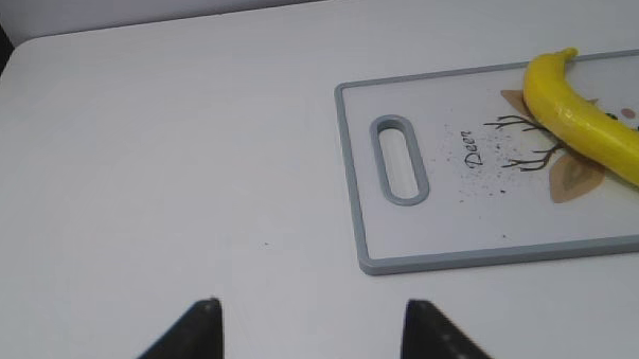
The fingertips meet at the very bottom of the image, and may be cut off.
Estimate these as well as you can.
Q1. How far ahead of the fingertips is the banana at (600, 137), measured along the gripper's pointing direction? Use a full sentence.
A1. The banana at (600, 137) lies ahead of the gripper tips, along the gripper axis, by 30.6 centimetres.

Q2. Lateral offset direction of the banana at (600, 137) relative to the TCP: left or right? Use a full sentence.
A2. To center on the banana at (600, 137), the arm must translate right.

